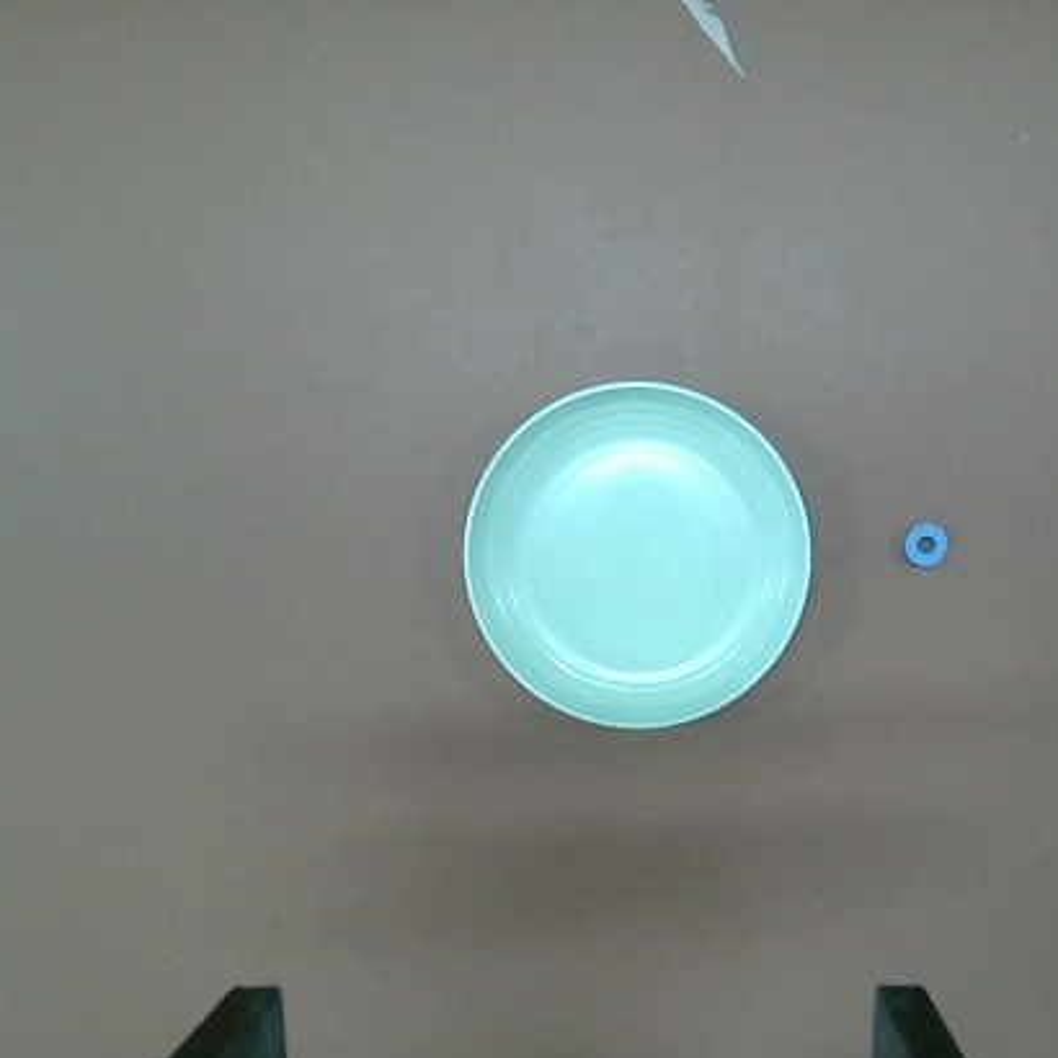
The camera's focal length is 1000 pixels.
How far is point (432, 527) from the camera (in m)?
0.59
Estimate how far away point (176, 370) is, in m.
0.57
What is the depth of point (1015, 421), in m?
0.58
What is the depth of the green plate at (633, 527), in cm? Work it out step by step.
Real span ≈ 19.5 cm
Opposite edges: (637, 383), (637, 726)
Span in the image = 726 - 383 = 343 px
Depth = focal length × real span / span in the image = 1000 × 19.5 / 343 = 56.9 cm
